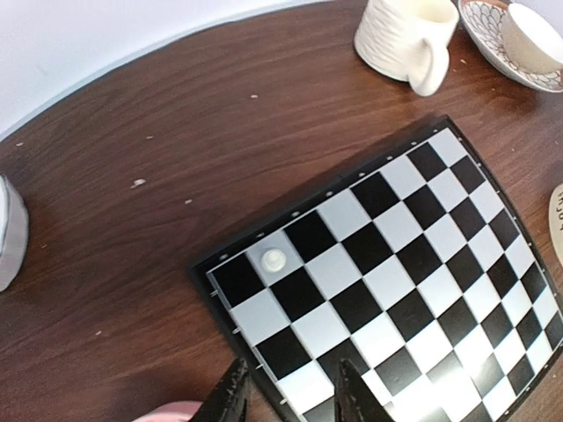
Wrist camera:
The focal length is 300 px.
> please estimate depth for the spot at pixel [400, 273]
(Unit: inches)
8.4 inches
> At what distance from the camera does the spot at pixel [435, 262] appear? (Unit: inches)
8.6 inches
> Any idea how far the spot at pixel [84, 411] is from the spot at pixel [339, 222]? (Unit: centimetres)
29.1 centimetres
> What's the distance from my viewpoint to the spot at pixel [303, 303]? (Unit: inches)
8.2 inches
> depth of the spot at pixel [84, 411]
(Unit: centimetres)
18.8 centimetres
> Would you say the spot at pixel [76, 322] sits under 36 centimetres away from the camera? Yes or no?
yes
